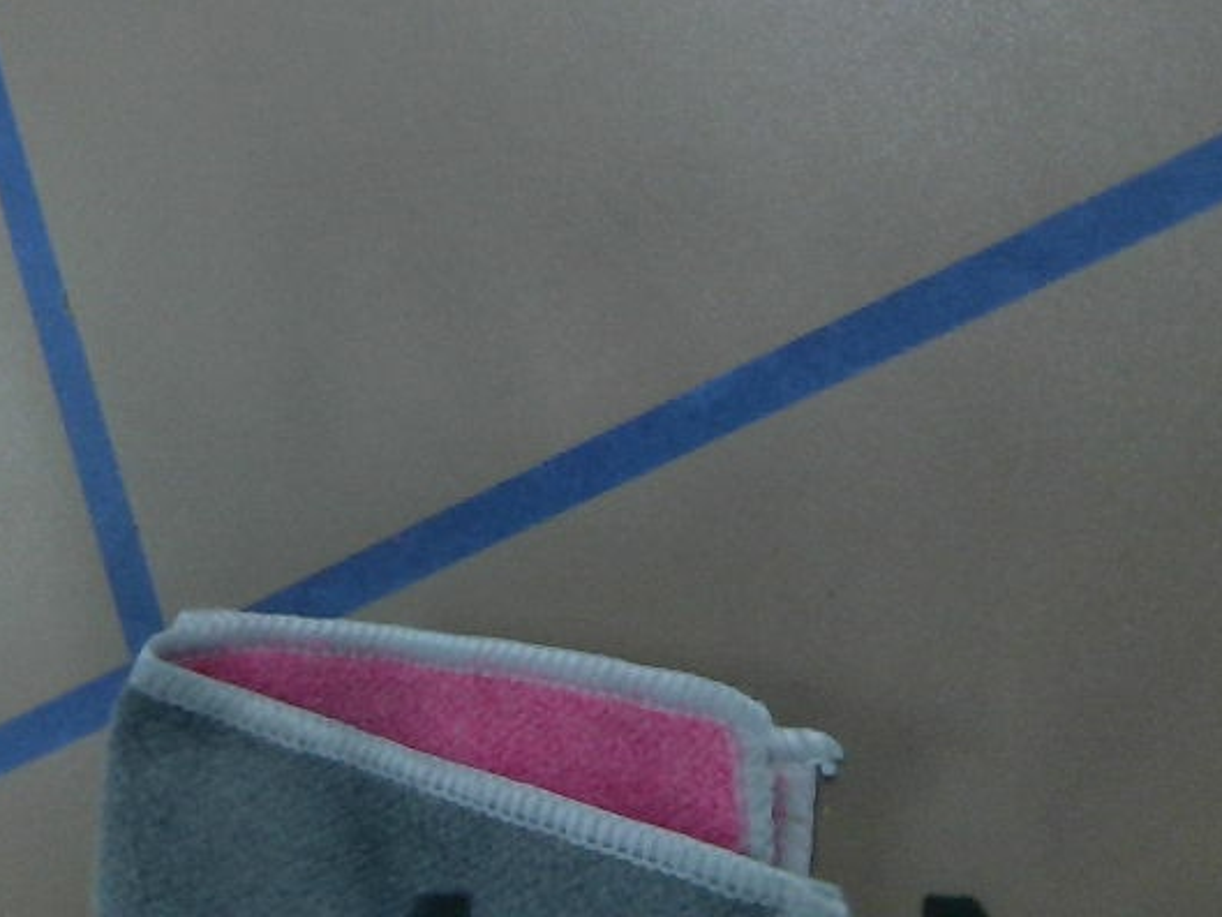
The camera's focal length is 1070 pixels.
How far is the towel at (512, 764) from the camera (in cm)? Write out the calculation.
Physical span ≈ 12.4 cm
Endpoints: (109, 764), (832, 764)
Span in pixels = 832 − 109 = 723 px
Distance from the camera = focal length × physical span ÷ span in pixels = 1070 × 12.4 ÷ 723 = 18.4 cm
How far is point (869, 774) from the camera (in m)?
0.17
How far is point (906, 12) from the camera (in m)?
0.19
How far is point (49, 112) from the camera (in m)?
0.25
